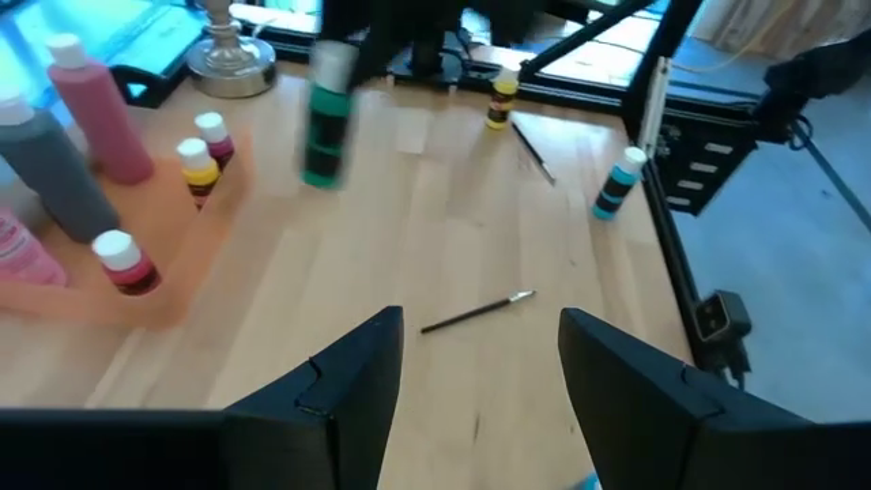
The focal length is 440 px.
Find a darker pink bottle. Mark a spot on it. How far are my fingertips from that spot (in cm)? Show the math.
Where the fingertips would meet: pixel (480, 326), depth ≈ 11.0 cm
Darker pink bottle: pixel (79, 75), depth ≈ 42.6 cm
Forward = object depth - fingertip depth = 42.6 - 11.0 = 31.6 cm
Right of the fingertips ≈ -36.2 cm
Down from the fingertips ≈ -18.9 cm
Straight-line distance = sqrt(forward^2 + right^2 + down^2) = sqrt(31.6^2 + (-36.2)^2 + (-18.9)^2) = 51.6 cm
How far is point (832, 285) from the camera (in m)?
1.740
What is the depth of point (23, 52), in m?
2.038
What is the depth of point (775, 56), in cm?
306.7
